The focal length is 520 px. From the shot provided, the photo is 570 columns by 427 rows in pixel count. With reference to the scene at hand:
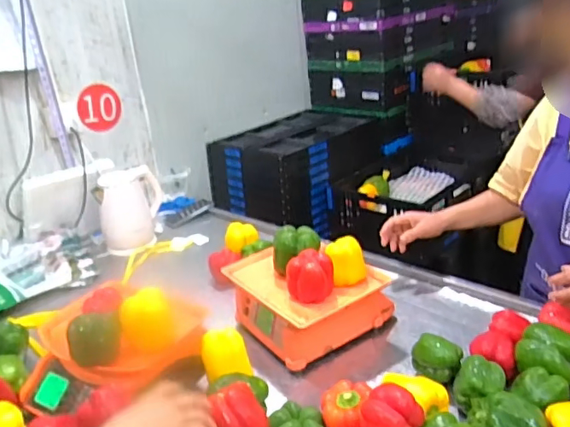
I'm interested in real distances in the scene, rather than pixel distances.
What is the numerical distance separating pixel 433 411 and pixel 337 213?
3.396 ft

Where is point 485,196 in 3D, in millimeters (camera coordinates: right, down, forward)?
(443, -37, 1157)

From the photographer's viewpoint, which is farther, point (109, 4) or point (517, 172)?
point (109, 4)

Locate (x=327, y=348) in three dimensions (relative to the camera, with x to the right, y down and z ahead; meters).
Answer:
(0.081, 0.258, 1.002)

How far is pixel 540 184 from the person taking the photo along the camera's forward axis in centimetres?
97.5

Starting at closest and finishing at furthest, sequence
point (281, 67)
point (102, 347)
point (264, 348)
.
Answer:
point (102, 347), point (264, 348), point (281, 67)

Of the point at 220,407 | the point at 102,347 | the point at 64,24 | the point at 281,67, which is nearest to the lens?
the point at 220,407

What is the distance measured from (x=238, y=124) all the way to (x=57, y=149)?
698 mm

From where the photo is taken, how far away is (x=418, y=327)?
1.07 m

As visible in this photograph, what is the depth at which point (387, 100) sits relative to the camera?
6.438 ft

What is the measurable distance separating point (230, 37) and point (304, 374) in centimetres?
129.9

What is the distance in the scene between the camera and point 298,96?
210.5 cm

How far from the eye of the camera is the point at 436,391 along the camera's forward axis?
0.80 meters

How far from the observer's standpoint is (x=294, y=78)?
207.7cm

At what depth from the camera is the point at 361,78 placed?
6.344 ft

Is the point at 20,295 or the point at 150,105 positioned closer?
the point at 20,295

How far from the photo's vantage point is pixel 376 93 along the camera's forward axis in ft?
6.31

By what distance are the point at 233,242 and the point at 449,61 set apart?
1.27m

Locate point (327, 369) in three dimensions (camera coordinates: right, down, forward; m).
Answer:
(0.080, 0.294, 0.987)

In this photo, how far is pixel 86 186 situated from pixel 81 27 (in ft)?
1.46

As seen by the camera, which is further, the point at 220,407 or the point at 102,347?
the point at 102,347

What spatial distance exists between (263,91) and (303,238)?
1.10 m

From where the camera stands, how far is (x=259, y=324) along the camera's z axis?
3.433 feet
